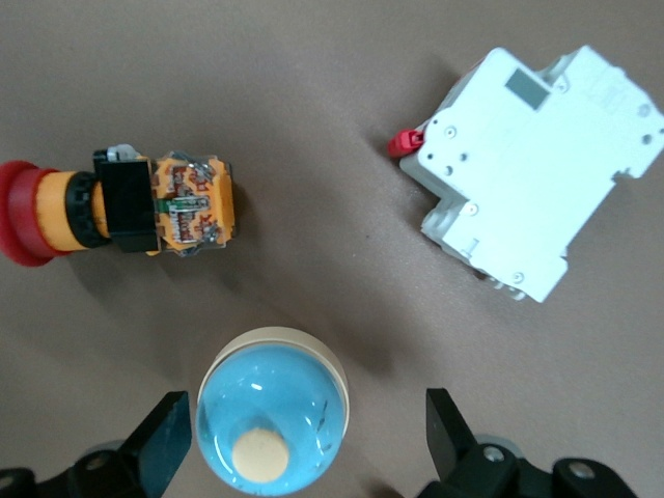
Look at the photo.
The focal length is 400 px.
Of the surface at (619,403) and the surface at (548,274), the one sitting further away is the surface at (619,403).
The Euclidean distance from the surface at (526,303) to the surface at (619,403) measures sixty-six millimetres.
The range from the camera to the surface at (639,242) is one hundred seventy-two millimetres.
Measured in 3D, the distance from the surface at (397,185) to the surface at (163,245) is ninety-four millimetres.
Of the surface at (163,245) and the surface at (526,303), the more distant from the viewpoint is the surface at (526,303).
The surface at (91,342) has a depth from the camera of one hundred seventy-four millimetres.
Relative to the camera, the surface at (397,185) sits at a depth of one hundred sixty-seven millimetres.
A string stretched from the surface at (91,342) to the surface at (639,242) would measure two hundred forty-two millimetres.
